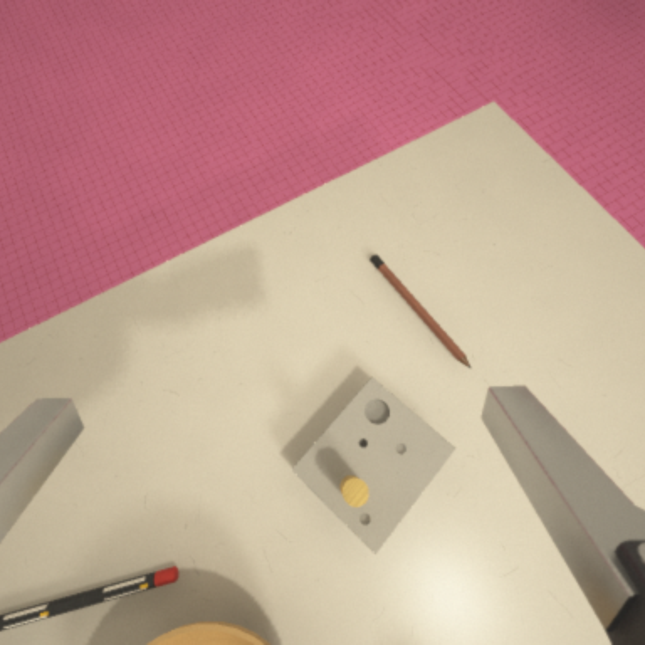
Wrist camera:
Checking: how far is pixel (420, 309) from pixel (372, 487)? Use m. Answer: 0.15 m
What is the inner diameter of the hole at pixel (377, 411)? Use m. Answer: 0.02 m
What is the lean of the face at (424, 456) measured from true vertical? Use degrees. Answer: 90 deg
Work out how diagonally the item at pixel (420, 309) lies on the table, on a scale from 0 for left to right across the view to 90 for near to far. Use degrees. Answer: 54 deg
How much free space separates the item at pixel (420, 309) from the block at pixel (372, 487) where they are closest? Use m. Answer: 0.06 m
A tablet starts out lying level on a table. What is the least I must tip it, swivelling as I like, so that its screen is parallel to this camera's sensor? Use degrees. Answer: 20 deg
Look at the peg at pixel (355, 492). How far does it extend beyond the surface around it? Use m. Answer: 0.04 m
